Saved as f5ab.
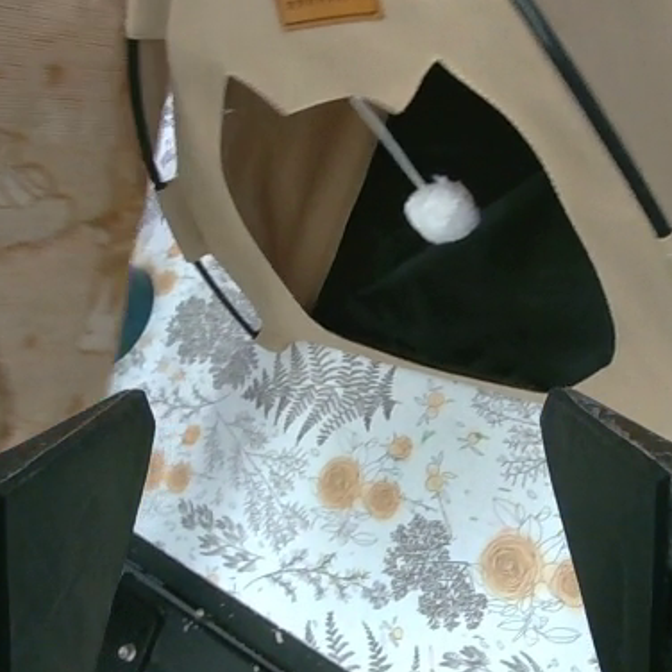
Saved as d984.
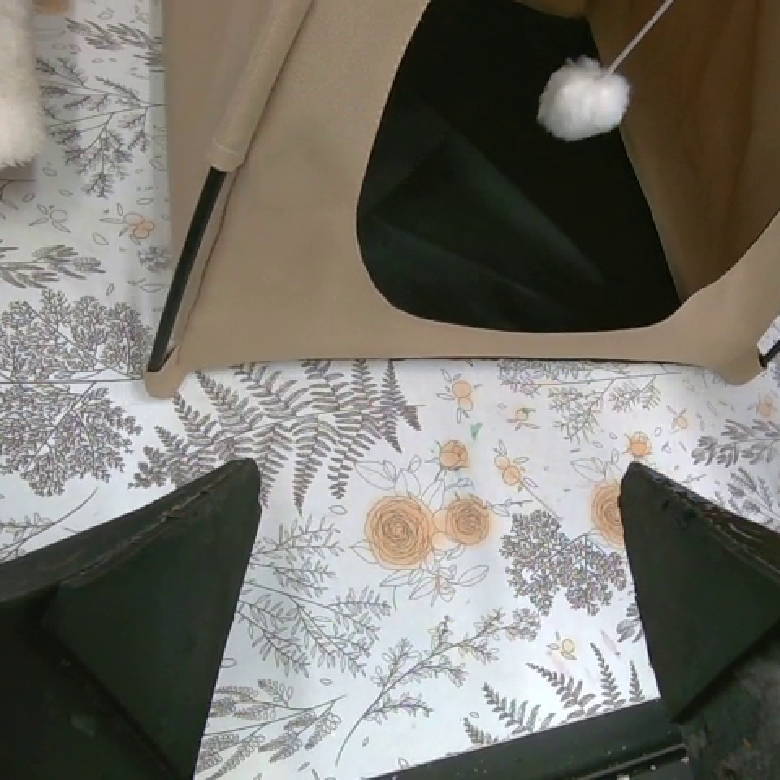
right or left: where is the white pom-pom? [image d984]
right
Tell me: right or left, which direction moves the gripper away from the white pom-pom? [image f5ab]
left
